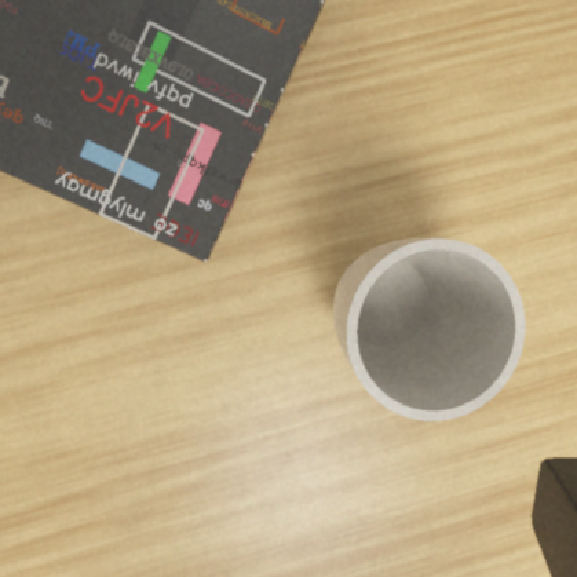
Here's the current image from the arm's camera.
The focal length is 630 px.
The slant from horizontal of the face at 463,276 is 86 degrees.
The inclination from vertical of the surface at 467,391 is 1 degree.
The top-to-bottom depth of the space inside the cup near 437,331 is 7.5 centimetres.
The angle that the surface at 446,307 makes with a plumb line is 11 degrees.
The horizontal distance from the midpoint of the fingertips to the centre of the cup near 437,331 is 6.4 centimetres.
